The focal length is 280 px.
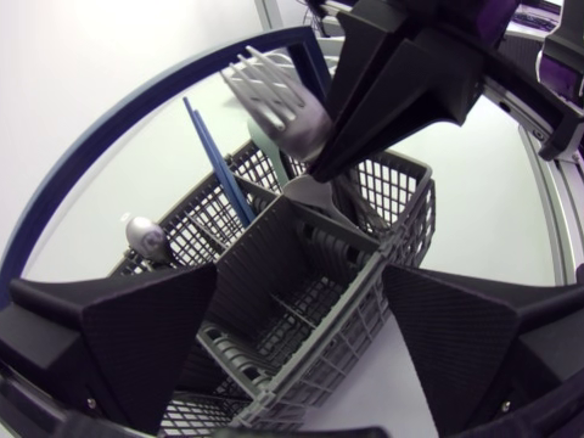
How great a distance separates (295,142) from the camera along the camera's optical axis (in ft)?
0.355

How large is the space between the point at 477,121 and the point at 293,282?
0.382m

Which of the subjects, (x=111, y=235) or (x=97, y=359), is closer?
(x=97, y=359)

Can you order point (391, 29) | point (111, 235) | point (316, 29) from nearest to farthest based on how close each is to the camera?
point (391, 29), point (111, 235), point (316, 29)

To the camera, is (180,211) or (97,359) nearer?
(97,359)

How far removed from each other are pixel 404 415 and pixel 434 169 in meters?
0.283

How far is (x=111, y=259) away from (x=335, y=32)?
132.7 cm

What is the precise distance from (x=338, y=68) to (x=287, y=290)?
19.2cm

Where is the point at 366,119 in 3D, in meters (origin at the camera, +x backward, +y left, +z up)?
(-0.104, -0.030, 0.040)

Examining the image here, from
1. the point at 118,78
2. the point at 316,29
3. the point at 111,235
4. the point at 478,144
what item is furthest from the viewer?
the point at 316,29

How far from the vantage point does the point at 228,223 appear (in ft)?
0.820

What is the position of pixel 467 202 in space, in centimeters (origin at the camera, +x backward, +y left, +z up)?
(-27.3, -20.3, 1.6)

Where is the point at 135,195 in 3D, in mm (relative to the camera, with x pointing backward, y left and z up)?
(-454, 291, 39)

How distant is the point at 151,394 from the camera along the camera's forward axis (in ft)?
0.185

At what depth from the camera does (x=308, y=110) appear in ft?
0.343

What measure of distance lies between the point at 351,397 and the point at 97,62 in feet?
2.750

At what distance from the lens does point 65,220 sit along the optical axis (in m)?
0.487

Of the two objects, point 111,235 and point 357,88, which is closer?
point 357,88

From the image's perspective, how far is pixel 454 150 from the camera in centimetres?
32.8

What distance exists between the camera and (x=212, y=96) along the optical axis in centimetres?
65.8

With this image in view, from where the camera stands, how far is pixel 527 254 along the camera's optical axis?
21.0 cm

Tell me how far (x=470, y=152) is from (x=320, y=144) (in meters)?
0.315

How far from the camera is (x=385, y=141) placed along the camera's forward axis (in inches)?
4.70
